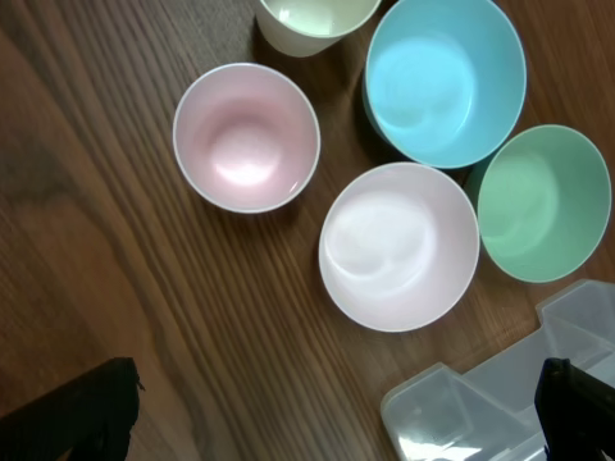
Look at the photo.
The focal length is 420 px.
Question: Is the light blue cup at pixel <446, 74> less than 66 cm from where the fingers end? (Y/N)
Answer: Y.

